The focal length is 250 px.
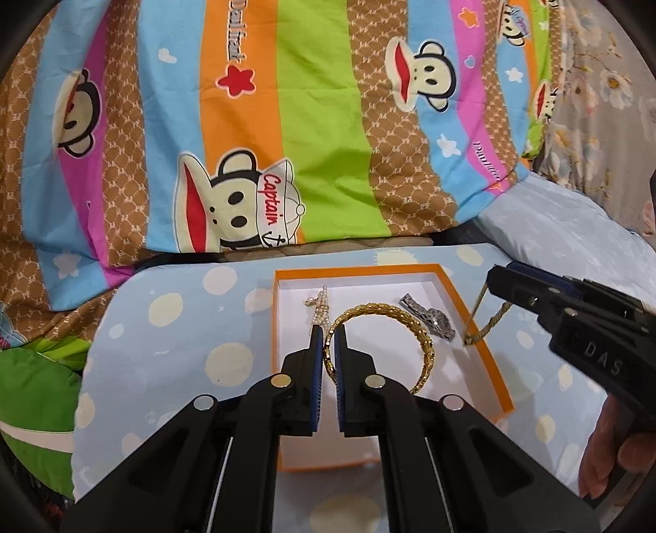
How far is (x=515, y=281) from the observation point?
11.6cm

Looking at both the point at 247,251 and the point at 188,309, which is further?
the point at 247,251

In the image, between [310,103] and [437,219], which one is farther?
[437,219]

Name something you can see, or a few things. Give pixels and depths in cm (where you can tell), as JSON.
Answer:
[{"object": "gold bangle", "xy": [410, 324]}, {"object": "white floor", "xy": [454, 374], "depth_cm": 22.1}, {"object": "striped monkey-print blanket", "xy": [320, 123], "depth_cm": 37.9}, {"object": "silver watch", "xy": [431, 318], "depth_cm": 26.0}]

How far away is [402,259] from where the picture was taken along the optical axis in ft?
1.164

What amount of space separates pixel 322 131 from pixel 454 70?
0.396 m

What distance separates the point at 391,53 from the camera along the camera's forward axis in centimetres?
38.1

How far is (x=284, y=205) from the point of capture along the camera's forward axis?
409mm

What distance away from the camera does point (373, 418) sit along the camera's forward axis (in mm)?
65

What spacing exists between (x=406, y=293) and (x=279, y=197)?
0.252 meters

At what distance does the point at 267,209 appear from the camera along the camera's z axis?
0.395m

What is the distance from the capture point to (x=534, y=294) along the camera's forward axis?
0.102 metres

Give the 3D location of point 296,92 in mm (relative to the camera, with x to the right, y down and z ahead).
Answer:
(-54, -301, 361)

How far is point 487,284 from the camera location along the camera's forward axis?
13.7 centimetres

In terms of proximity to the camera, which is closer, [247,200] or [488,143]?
[247,200]

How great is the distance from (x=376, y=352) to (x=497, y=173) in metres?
0.542

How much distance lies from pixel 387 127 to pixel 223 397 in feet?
1.610

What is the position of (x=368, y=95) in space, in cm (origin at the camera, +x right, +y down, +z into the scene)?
(7.6, -31.9, 38.9)
